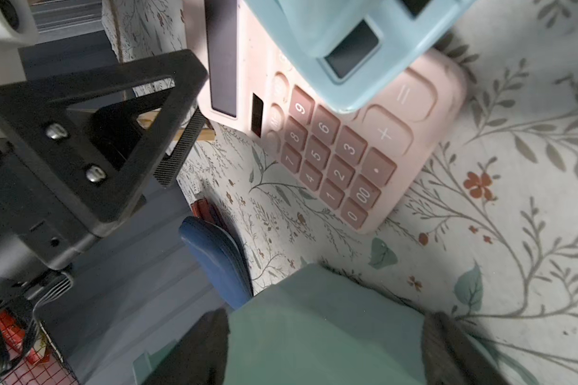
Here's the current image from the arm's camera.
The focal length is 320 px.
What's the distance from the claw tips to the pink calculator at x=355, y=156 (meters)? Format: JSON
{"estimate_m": 0.078}

